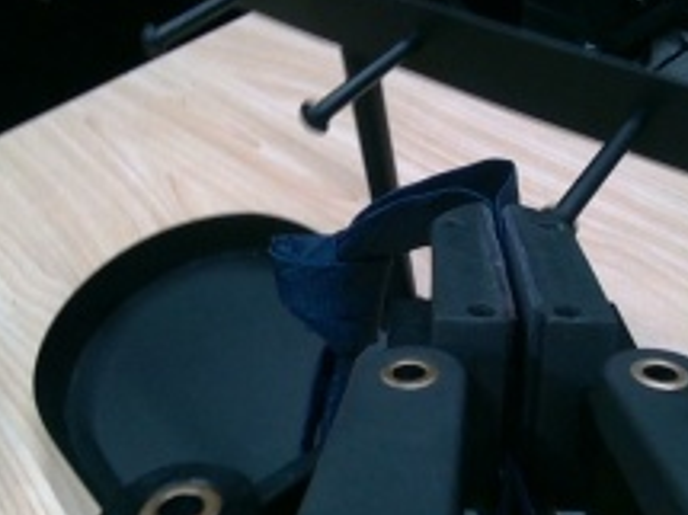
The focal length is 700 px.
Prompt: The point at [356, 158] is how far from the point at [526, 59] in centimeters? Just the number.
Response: 29.8

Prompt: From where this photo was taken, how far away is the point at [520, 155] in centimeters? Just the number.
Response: 43.2

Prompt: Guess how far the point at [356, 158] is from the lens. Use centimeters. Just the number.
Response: 46.2

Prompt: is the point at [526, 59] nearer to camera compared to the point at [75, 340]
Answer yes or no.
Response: Yes.

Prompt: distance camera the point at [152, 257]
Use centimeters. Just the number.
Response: 39.6

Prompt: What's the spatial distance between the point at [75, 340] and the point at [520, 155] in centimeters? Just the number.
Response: 27.5

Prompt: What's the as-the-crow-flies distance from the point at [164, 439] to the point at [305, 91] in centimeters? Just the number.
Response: 29.4

